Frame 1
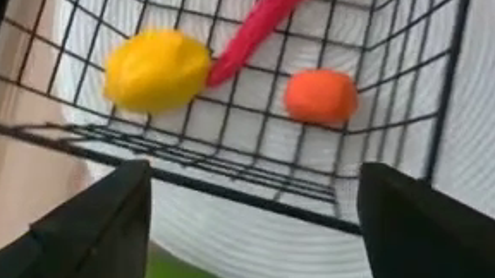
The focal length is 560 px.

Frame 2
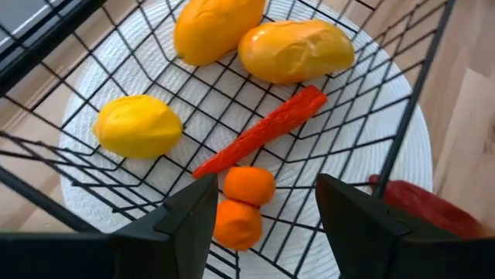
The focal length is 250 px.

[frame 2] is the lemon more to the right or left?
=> left
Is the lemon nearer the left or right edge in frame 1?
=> left
